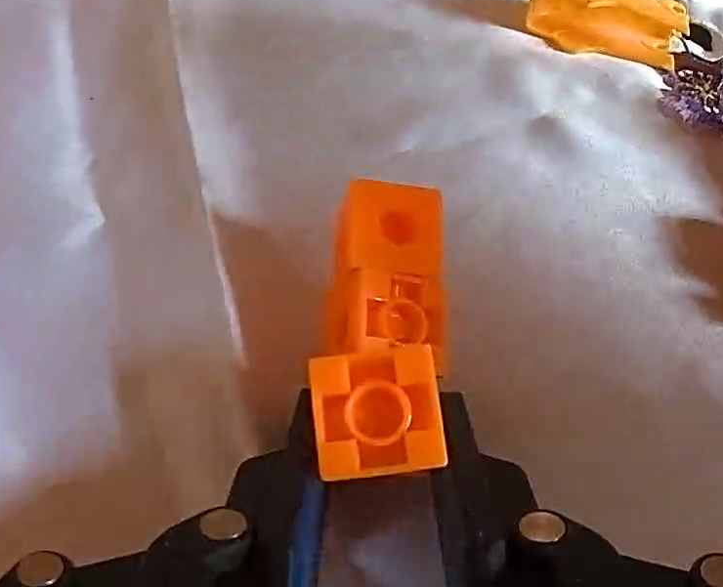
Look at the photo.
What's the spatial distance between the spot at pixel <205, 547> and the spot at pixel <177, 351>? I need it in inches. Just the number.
2.6
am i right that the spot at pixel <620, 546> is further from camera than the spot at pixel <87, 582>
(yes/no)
Yes.
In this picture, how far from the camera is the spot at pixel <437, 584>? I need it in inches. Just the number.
4.2
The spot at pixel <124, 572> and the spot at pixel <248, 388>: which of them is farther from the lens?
spot at pixel <248, 388>
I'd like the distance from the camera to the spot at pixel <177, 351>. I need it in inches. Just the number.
5.2
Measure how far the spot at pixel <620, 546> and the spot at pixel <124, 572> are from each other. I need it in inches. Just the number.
3.8
